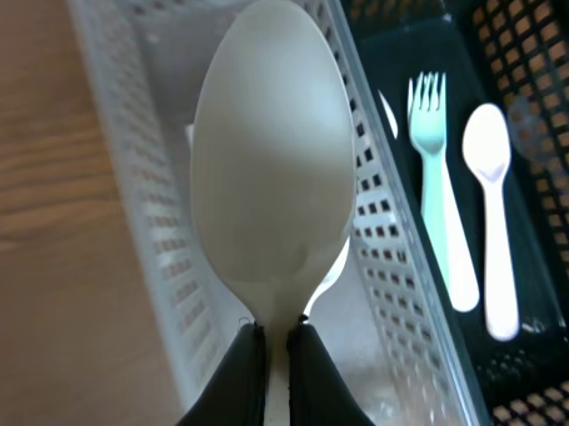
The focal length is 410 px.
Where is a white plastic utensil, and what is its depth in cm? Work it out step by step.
Position in the image: (487, 145)
Edges: (481, 107), (512, 337)
Span in pixels = √((512 − 481)² + (337 − 107)²) = 232 px
Real span ≈ 16.0 cm
Depth = focal length × real span / span in pixels = 410 × 16.0 / 232 = 28.3 cm
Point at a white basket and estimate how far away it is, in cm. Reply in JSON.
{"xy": [153, 20], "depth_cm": 28.2}
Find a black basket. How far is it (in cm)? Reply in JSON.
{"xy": [492, 30], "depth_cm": 26.6}
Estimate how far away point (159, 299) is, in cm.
18.7
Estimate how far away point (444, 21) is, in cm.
29.1
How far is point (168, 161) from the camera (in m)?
0.278
